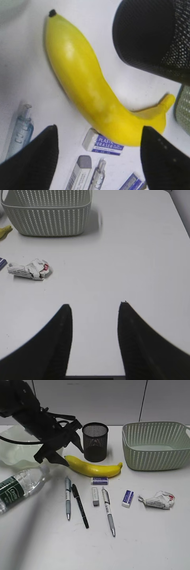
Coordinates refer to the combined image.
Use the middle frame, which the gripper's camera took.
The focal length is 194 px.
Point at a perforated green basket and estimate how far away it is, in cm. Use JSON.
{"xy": [46, 210], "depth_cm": 42.5}
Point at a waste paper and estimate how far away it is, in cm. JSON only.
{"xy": [30, 269], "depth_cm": 40.4}
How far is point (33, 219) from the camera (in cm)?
44.6
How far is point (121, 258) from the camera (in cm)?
46.7
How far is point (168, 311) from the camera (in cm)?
38.5
